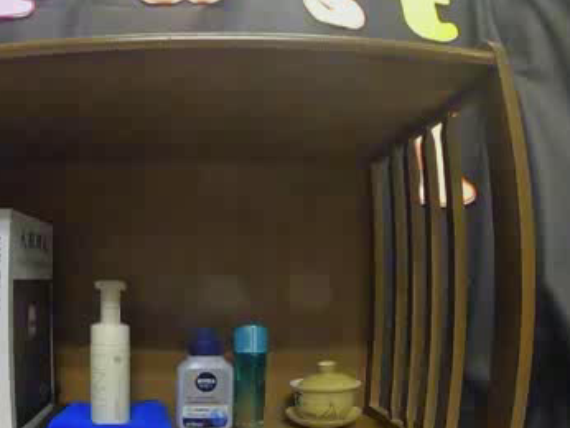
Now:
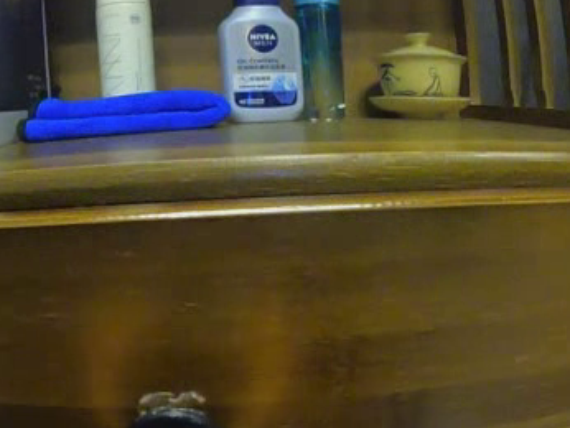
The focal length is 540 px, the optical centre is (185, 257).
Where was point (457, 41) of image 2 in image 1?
[365, 347]
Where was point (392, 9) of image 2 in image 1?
[322, 306]
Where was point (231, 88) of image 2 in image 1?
[180, 415]
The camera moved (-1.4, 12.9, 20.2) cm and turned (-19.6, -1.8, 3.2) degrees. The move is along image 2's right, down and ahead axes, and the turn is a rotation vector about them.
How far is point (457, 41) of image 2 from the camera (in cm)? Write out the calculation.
Match in image 1: (365, 347)
Lens distortion: too large to triangulate
Depth by eye ≈ 43.7 cm
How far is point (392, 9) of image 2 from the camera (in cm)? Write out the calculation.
Match in image 1: (322, 306)
Lens distortion: too large to triangulate
Depth by eye ≈ 43.6 cm
